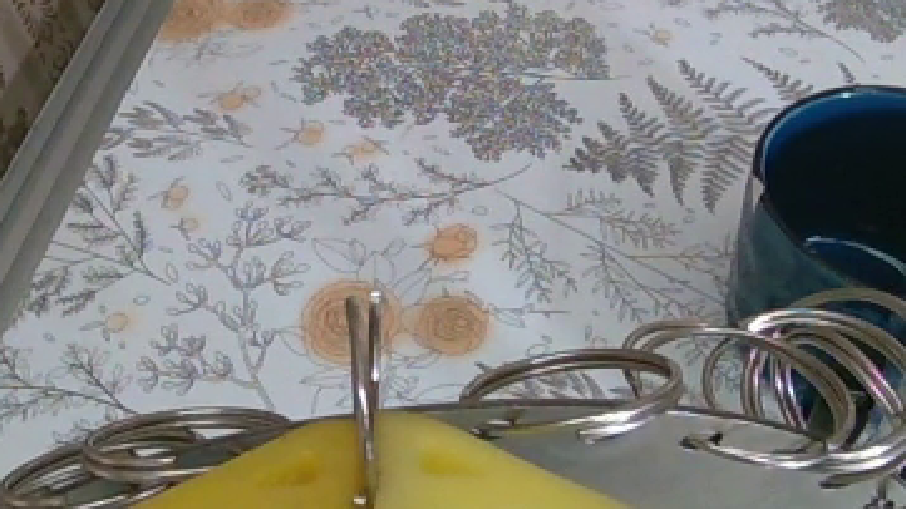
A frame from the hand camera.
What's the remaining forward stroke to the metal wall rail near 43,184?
Approx. 34.4 centimeters.

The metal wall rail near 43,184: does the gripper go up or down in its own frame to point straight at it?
Down.

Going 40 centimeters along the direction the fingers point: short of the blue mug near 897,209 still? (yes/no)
No.

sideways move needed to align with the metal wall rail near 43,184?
15.4 centimeters to the left.

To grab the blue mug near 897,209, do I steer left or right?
Right.

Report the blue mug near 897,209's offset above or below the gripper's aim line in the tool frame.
11.7 centimeters down.

